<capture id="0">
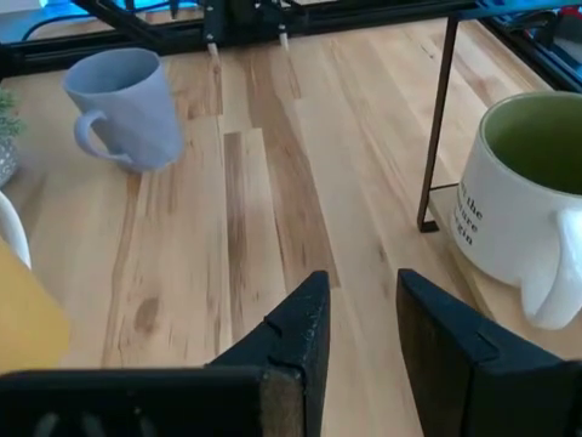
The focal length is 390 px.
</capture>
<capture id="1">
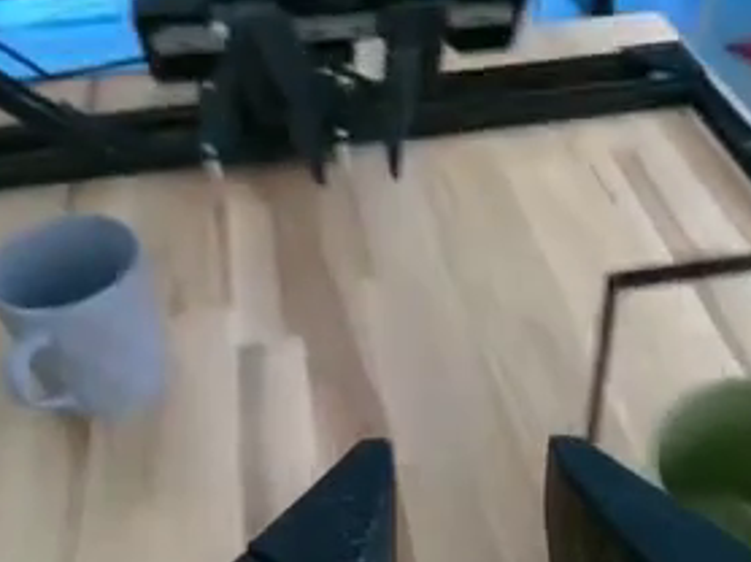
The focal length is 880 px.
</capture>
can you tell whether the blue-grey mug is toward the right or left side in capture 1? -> left
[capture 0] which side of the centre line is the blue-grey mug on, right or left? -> left
